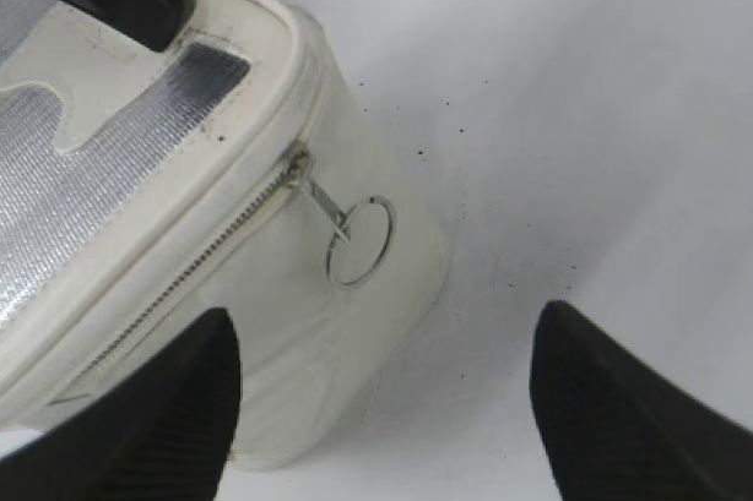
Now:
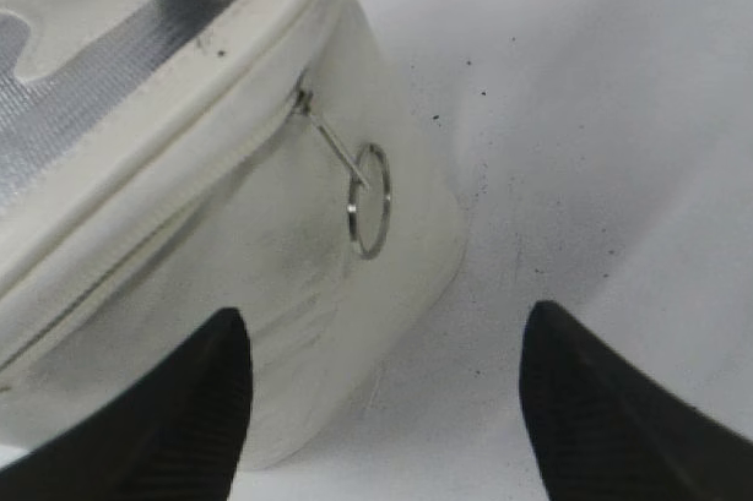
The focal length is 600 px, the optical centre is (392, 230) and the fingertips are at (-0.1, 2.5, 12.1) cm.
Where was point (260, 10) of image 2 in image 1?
[251, 101]
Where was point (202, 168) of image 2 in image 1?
[209, 233]
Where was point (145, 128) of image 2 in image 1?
[165, 201]
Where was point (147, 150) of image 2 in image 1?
[167, 219]
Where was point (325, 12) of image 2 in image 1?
[303, 99]
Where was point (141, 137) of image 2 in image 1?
[163, 209]
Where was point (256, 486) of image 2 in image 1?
[271, 483]
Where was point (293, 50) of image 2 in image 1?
[278, 134]
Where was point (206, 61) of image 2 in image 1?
[209, 145]
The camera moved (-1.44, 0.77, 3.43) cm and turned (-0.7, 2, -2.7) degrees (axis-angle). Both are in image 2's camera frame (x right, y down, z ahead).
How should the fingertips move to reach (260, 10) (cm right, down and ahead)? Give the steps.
Same point in image 1: (251, 101)
Lens distortion: small
Corrected for the turn = (251, 101) rotated by (0.7, -2, 2.7) degrees = (235, 85)
Disparity in y = 85 − 10 = 75 px
Pixels from centre = 85 − 230 = -145 px
Depth = (focal length × move down − pixels from centre × move ahead) / disparity = (600 × 0.77 − (-145) × 3.43) / 75 = (462 − (-497.35)) / 75 = 959.35 / 75 = 12.8 cm
Right of the camera = (x − centre x) × depth / focal length = (260 − 392) × 12.8 / 600 = -2.8 cm
Down from the camera = (y − centre y) × depth / focal length = (10 − 230) × 12.8 / 600 = -4.7 cm
Offset = (right, down, depth) − fingertips = (-2.8, -4.7, 12.8) − (-0.1, 2.5, 12.1) = (-2.7, -7.2, 0.7) cm
Between the fingers? no
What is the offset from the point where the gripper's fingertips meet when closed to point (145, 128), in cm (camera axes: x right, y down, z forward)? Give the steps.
Same point in image 1: (165, 201)
Lens distortion: small
Corrected for the turn = (165, 201) rotated by (0.7, -2, 2.7) degrees = (142, 182)
Disparity in y = 182 − 128 = 54 px
Pixels from centre = 182 − 230 = -48 px
Depth = (focal length × move down − pixels from centre × move ahead) / disparity = (600 × 0.77 − (-48) × 3.43) / 54 = (462 − (-164.64)) / 54 = 626.64 / 54 = 11.6 cm
Right of the camera = (x − centre x) × depth / focal length = (145 − 392) × 11.6 / 600 = -4.8 cm
Down from the camera = (y − centre y) × depth / focal length = (128 − 230) × 11.6 / 600 = -2.0 cm
Offset = (right, down, depth) − fingertips = (-4.8, -2.0, 11.6) − (-0.1, 2.5, 12.1) = (-4.7, -4.5, -0.5) cm
Between the fingers? no
